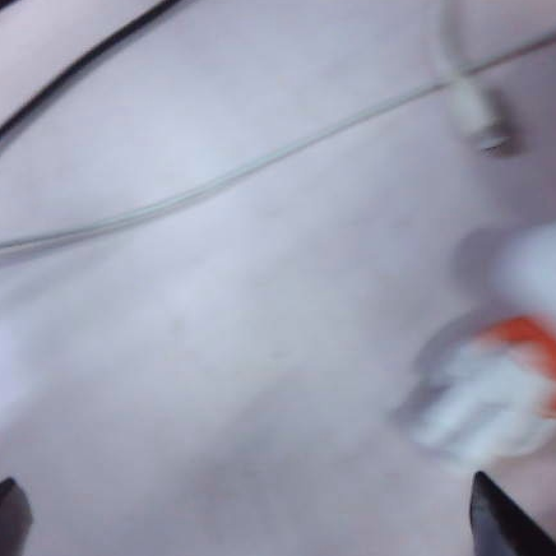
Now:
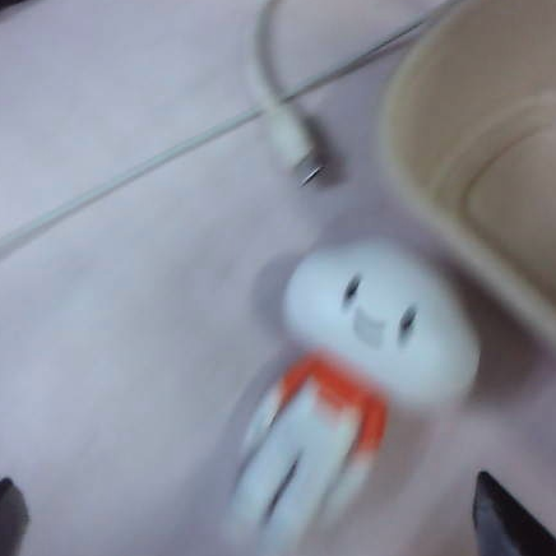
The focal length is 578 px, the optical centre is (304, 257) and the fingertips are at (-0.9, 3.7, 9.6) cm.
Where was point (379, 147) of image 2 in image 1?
out of view
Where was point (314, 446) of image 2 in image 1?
[507, 395]
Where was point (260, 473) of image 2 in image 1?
[449, 409]
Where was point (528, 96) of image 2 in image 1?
out of view
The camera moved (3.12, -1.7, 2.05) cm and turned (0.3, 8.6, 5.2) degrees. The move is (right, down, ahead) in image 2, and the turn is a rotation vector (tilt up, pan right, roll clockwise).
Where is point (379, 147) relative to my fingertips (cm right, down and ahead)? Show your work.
Match in image 1: out of view, so can't triangulate
Estimated depth ~ 15.7 cm
Right of the camera = (x - centre x) * depth / focal length = (379 - 304) * 15.7 / 578 = 2.0 cm
Down from the camera = (y - centre y) * depth / focal length = (147 - 257) * 15.7 / 578 = -3.0 cm
Offset = (right, down, depth) - fingertips = (2.0, -3.0, 15.7) - (-0.9, 3.7, 9.6) = (2.9, -6.7, 6.1) cm
Is that point where the fingertips would close? no
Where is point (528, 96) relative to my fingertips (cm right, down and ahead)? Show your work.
Match in image 1: out of view, so can't triangulate
Estimated depth ~ 20.7 cm
Right of the camera = (x - centre x) * depth / focal length = (528 - 304) * 20.7 / 578 = 8.0 cm
Down from the camera = (y - centre y) * depth / focal length = (96 - 257) * 20.7 / 578 = -5.8 cm
Offset = (right, down, depth) - fingertips = (8.0, -5.8, 20.7) - (-0.9, 3.7, 9.6) = (8.9, -9.5, 11.1) cm
Is that point where the fingertips would close? no
